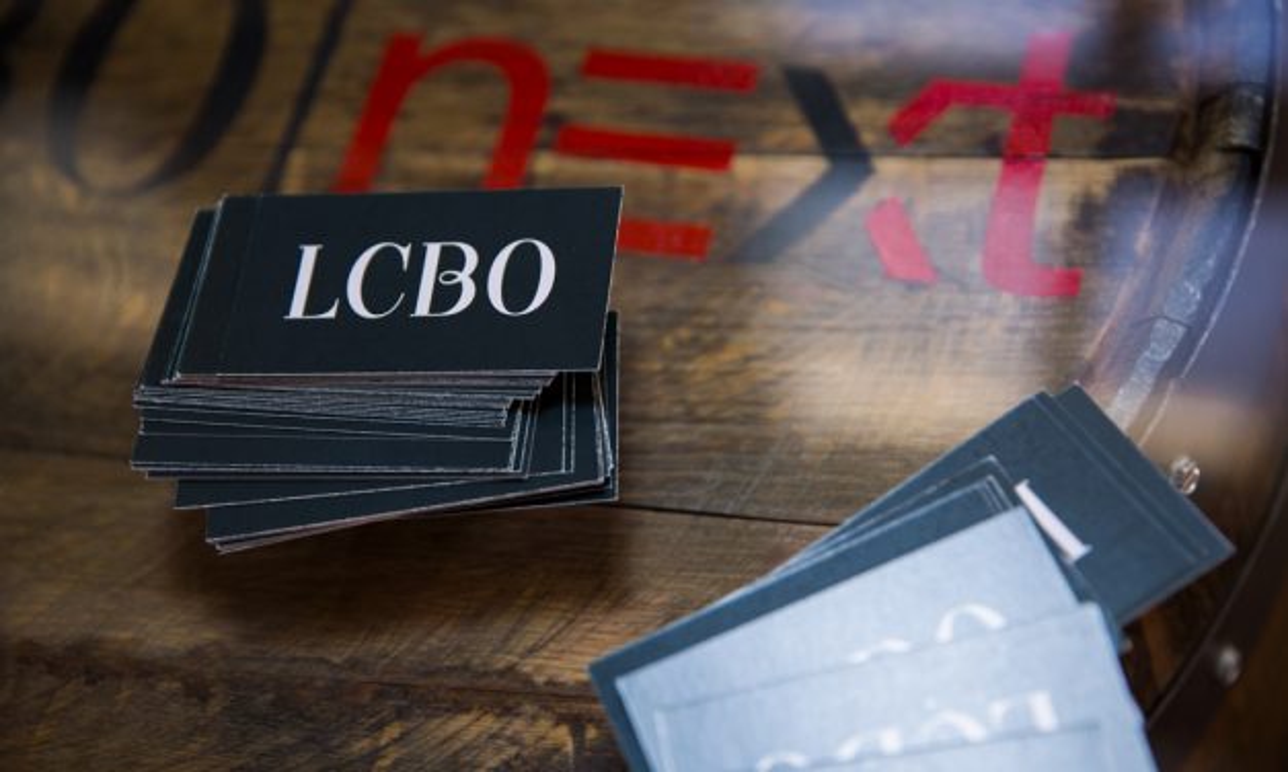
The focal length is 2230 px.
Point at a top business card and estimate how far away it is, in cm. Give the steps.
Location: (401, 286)
Edges: (192, 302), (611, 269)
Span in pixels = √((611 − 192)² + (302 − 269)²) = 420 px
Physical span ≈ 8.7 cm
Depth = focal length × physical span ÷ span in pixels = 2230 × 8.7 ÷ 420 = 46.2 cm
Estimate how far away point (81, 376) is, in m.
0.507
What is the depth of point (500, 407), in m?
0.450
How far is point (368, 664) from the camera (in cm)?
45.9
